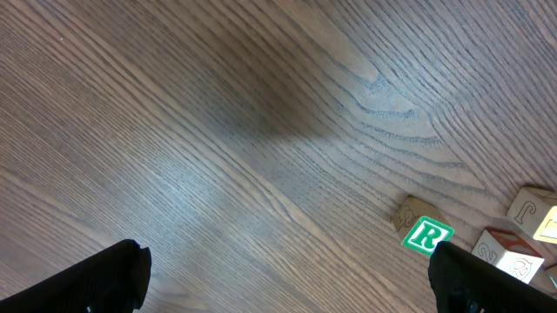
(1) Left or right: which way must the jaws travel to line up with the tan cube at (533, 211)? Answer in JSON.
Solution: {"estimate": "right"}
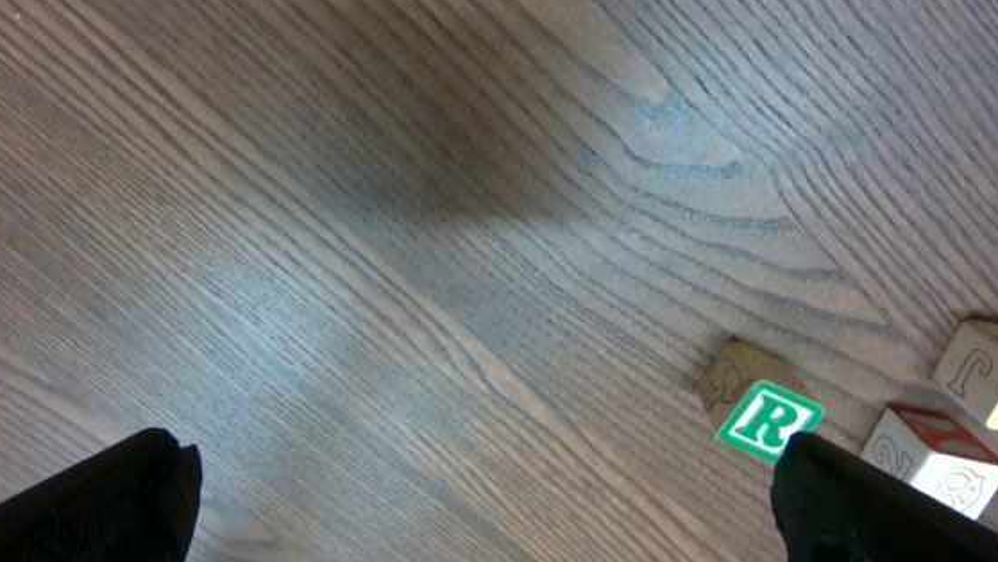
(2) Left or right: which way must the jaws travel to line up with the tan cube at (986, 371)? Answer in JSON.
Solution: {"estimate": "right"}
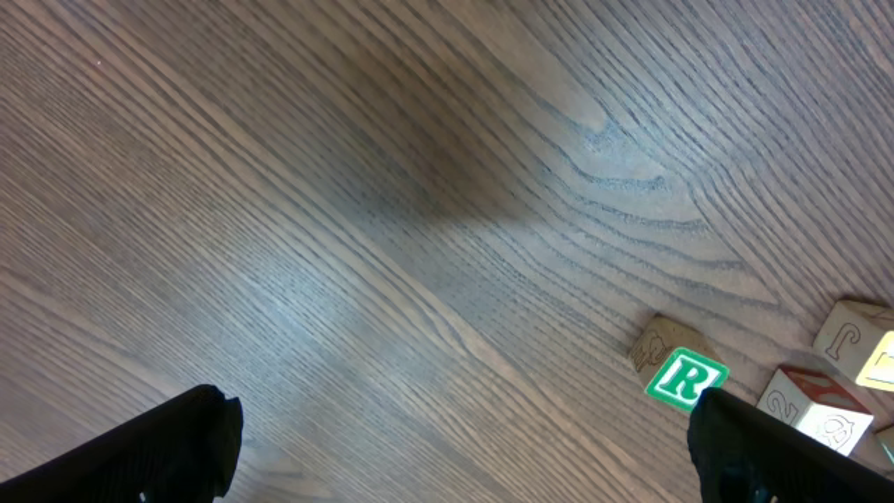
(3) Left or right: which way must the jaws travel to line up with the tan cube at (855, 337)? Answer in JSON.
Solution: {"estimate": "right"}
